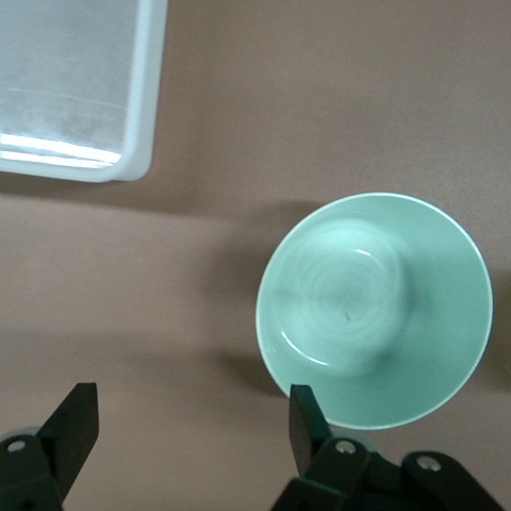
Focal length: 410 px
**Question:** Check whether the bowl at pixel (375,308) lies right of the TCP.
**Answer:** yep

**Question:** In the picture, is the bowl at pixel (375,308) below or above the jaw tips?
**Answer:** above

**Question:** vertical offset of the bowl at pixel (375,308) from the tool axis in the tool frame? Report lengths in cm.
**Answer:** 2.5 up

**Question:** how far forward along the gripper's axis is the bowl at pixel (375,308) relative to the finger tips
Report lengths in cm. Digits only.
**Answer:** 8.8

